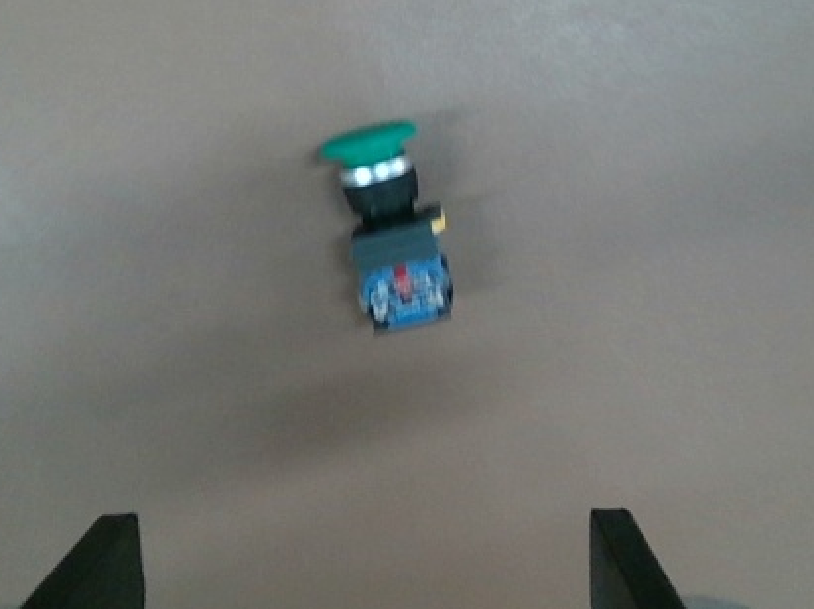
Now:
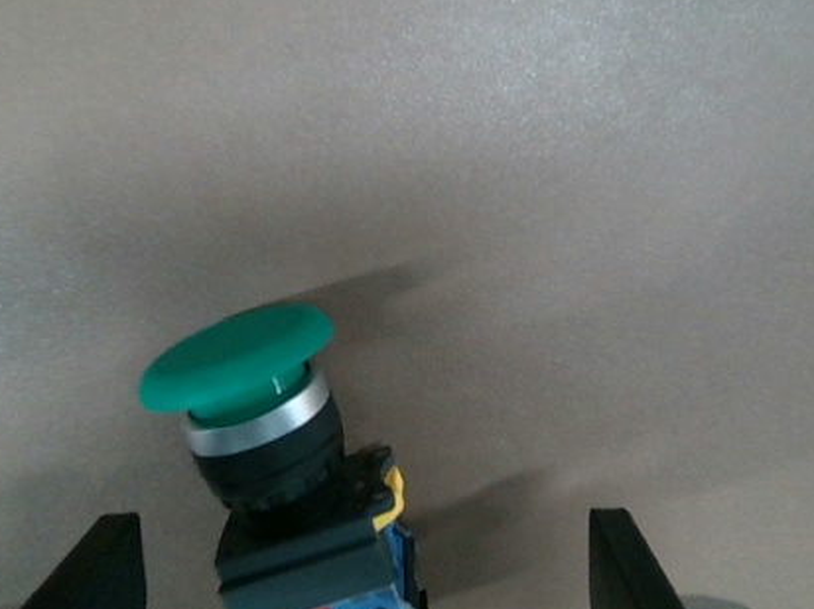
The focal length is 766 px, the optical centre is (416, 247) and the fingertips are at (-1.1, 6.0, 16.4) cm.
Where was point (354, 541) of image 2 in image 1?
[419, 232]
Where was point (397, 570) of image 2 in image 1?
[439, 254]
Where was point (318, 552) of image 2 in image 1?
[401, 237]
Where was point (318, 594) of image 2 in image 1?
[400, 256]
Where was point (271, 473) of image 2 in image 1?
[380, 196]
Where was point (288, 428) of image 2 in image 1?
[390, 175]
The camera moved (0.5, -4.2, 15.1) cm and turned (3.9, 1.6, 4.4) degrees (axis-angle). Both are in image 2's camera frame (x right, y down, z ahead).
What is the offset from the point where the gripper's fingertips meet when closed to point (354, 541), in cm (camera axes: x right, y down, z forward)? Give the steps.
Match in image 1: (419, 232)
Lens distortion: small
Without the rotation = (419, 232) rotated by (-3.9, -1.6, -4.4) degrees = (398, 285)
Disparity in y = 285 - 541 = -256 px
Pixels from centre = 285 - 247 = 38 px
Depth = (focal length * move down - pixels from centre * move ahead) / disparity = (766 * (-4.2) - 38 * 15.1) / (-256) = (-3217.2 - 573.8) / (-256) = -3791 / (-256) = 14.8 cm
Right of the camera = (x - centre x) * depth / focal length = (354 - 416) * 14.8 / 766 = -1.2 cm
Down from the camera = (y - centre y) * depth / focal length = (541 - 247) * 14.8 / 766 = 5.7 cm
Offset = (right, down, depth) - fingertips = (-1.2, 5.7, 14.8) - (-1.1, 6.0, 16.4) = (-0.1, -0.3, -1.6) cm
If I closed now, would that point be between the fingertips? yes
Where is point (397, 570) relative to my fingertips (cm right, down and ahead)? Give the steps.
Match in image 1: (439, 254)
Lens distortion: small
Without the rotation = (439, 254) rotated by (-3.9, -1.6, -4.4) degrees = (420, 305)
Disparity in y = 305 - 570 = -265 px
Pixels from centre = 305 - 247 = 58 px
Depth = (focal length * move down - pixels from centre * move ahead) / disparity = (766 * (-4.2) - 58 * 15.1) / (-265) = (-3217.2 - 875.8) / (-265) = -4093 / (-265) = 15.4 cm
Right of the camera = (x - centre x) * depth / focal length = (397 - 416) * 15.4 / 766 = -0.4 cm
Down from the camera = (y - centre y) * depth / focal length = (570 - 247) * 15.4 / 766 = 6.5 cm
Offset = (right, down, depth) - fingertips = (-0.4, 6.5, 15.4) - (-1.1, 6.0, 16.4) = (0.7, 0.5, -1.0) cm
If I closed now, would that point be between the fingertips? yes
